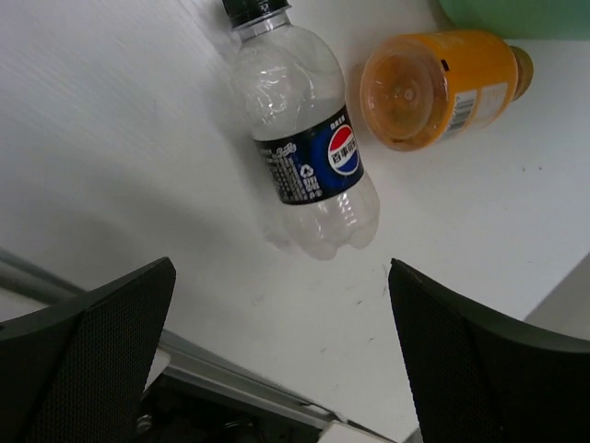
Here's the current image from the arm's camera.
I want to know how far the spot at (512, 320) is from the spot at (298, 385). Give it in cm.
28.4 cm
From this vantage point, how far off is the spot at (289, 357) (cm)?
31.9 cm
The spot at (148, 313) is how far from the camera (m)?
0.126 m
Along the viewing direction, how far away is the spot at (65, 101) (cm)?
18.4 cm
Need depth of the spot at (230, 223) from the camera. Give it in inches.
9.7 in
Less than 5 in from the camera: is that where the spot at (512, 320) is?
yes
